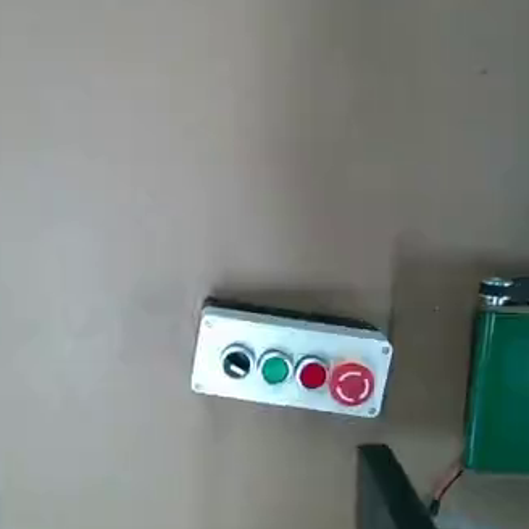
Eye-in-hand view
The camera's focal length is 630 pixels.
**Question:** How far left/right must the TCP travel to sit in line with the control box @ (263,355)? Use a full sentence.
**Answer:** Lining my fingers up with the control box @ (263,355) takes a sideways move of 4.8 centimetres right.

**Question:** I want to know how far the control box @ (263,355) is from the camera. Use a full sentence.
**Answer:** The camera sees the control box @ (263,355) at a depth of 54.2 centimetres.

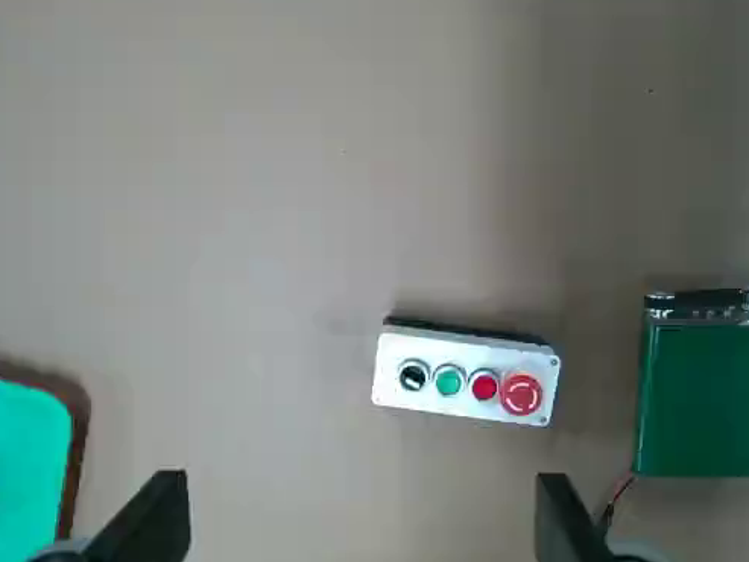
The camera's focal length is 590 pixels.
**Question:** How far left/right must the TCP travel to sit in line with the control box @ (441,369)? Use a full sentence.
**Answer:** Lining my fingers up with the control box takes a sideways move of 4.2 centimetres right.

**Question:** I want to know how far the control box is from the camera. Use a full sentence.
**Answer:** The camera sees the control box at a depth of 54.3 centimetres.

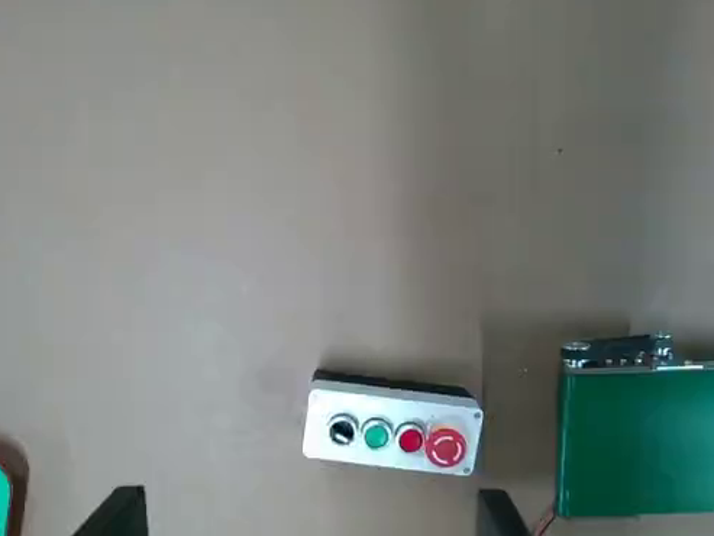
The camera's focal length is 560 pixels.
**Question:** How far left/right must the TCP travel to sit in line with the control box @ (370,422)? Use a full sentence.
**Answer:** Lining my fingers up with the control box @ (370,422) takes a sideways move of 2.5 centimetres right.

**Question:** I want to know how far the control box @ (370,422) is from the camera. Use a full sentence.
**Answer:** The camera sees the control box @ (370,422) at a depth of 54.0 centimetres.

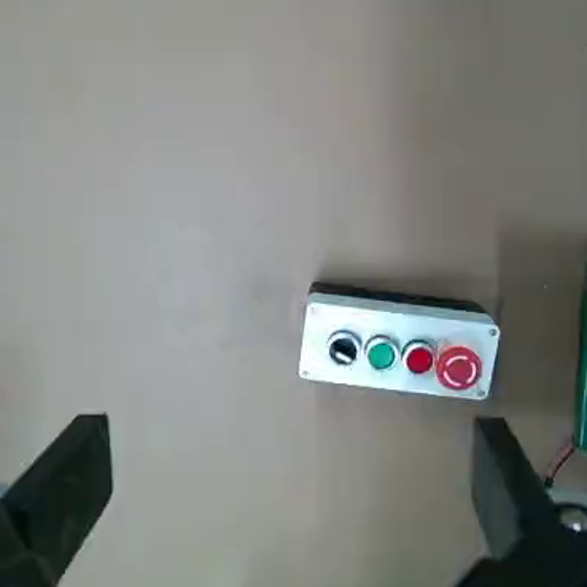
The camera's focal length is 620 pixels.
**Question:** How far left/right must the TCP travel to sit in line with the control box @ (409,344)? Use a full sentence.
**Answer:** Lining my fingers up with the control box @ (409,344) takes a sideways move of 7.2 centimetres right.

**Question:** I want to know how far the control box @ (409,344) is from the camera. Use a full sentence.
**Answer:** The camera sees the control box @ (409,344) at a depth of 53.5 centimetres.

